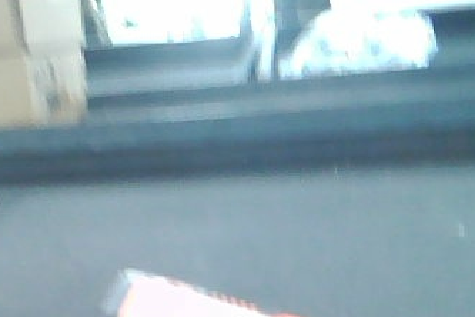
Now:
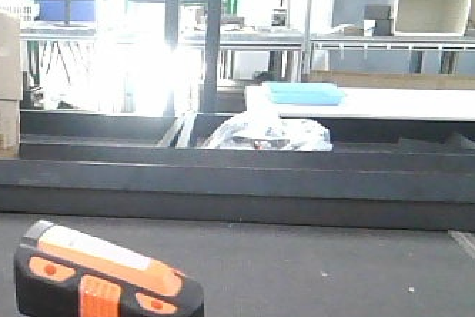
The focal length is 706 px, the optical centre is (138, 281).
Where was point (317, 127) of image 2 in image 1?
[420, 26]
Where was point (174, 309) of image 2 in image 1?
out of view
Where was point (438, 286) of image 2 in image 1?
out of view
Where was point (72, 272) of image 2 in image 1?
out of view
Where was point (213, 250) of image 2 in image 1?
[319, 209]
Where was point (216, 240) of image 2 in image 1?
[321, 195]
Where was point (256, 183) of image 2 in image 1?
[363, 120]
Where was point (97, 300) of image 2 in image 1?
out of view
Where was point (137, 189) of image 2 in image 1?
[223, 141]
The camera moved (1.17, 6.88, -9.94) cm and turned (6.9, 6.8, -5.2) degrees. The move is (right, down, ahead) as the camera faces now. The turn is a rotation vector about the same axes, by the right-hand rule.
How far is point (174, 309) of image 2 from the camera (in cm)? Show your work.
In image 1: out of view, so can't triangulate
Depth by eye ≈ 36.2 cm
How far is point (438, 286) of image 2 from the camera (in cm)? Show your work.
In image 1: out of view, so can't triangulate
Depth by eye ≈ 78.4 cm
